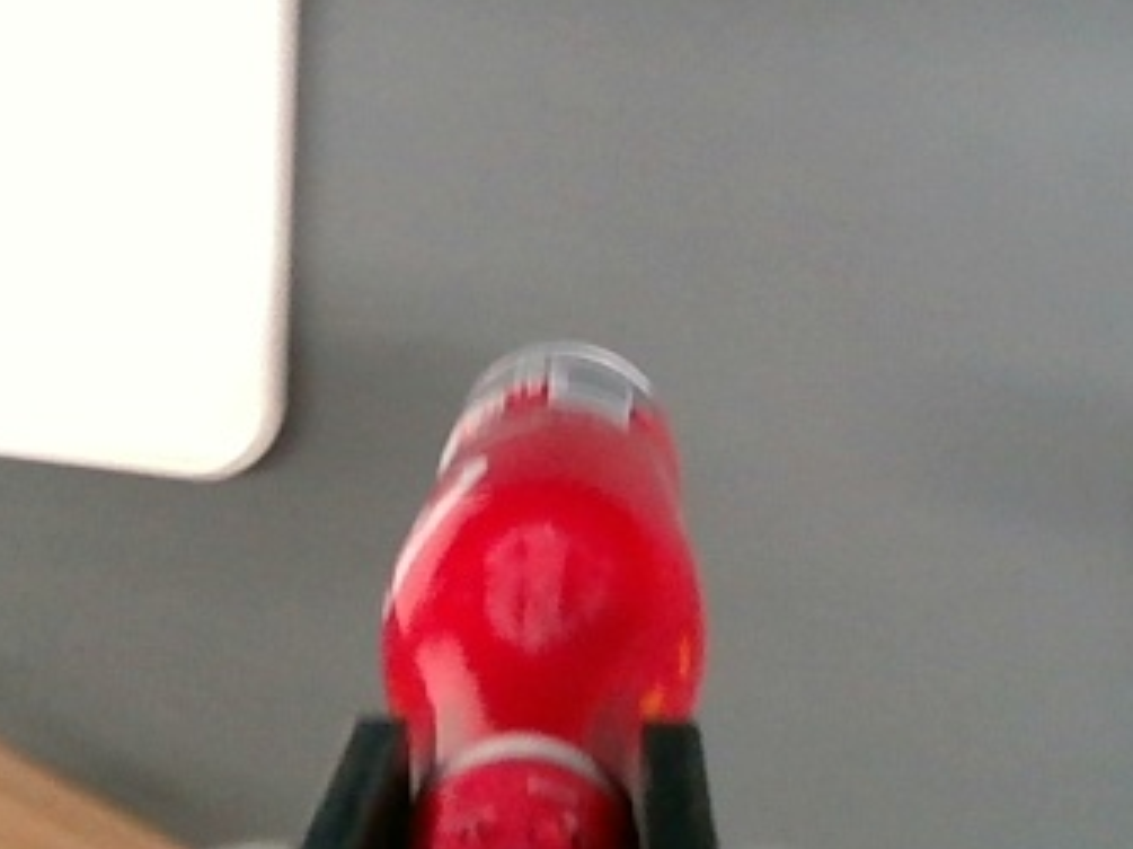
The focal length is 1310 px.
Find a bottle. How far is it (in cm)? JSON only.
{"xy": [539, 610], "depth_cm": 17.0}
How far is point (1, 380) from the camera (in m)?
0.540
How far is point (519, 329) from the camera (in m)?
0.517
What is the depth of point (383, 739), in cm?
14.4
